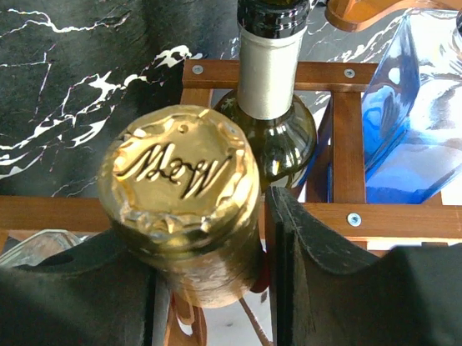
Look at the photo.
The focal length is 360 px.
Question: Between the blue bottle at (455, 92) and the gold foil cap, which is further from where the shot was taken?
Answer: The blue bottle.

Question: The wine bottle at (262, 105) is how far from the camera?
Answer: Around 18.0 centimetres.

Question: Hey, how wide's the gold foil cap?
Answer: Around 3.0 centimetres.

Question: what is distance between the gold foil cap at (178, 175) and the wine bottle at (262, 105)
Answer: Around 11.7 centimetres.

